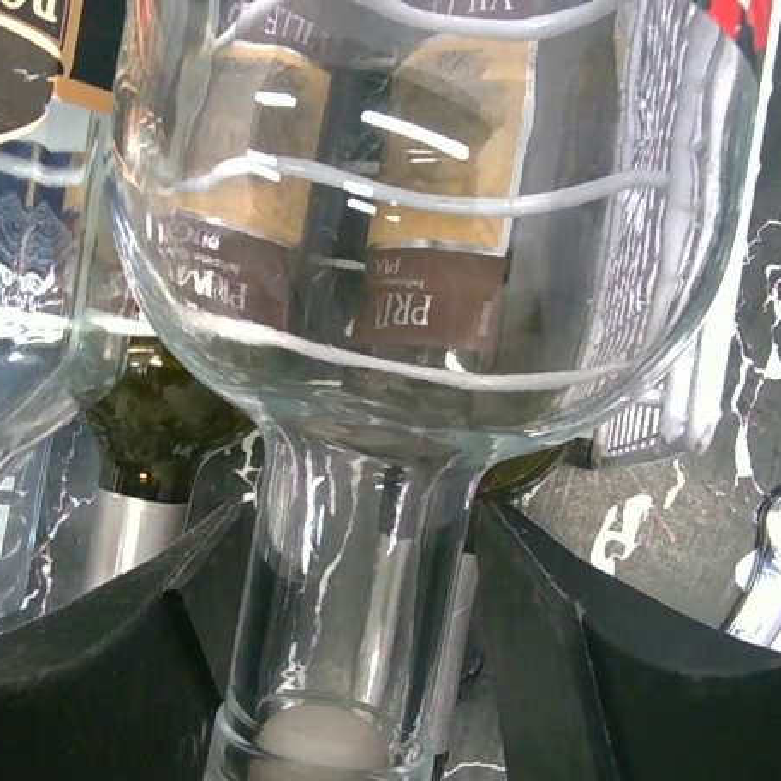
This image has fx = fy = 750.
Moving 0.1m along the pointing direction, do the gripper's fingertips overshoot the wine bottle at 158,420? Answer yes or no. Yes
In this image, should the gripper shift left or right to widen the gap between itself and the wine bottle at 158,420? right
